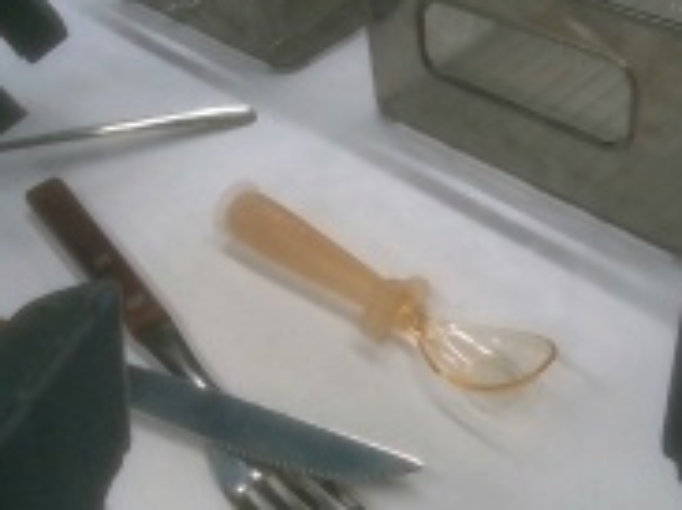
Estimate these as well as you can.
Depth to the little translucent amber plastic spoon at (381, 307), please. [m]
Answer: Roughly 0.250 meters.
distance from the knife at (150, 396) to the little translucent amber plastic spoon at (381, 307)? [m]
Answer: Roughly 0.074 meters.
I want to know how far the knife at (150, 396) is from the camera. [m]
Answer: Roughly 0.234 meters.
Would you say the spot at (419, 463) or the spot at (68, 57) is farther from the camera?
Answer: The spot at (68, 57).
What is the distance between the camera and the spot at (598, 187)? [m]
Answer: Roughly 0.261 meters.
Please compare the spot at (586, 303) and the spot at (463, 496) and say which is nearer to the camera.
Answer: The spot at (463, 496).
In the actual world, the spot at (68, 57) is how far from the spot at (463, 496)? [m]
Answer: Roughly 0.307 meters.
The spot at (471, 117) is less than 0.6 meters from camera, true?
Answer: Yes.
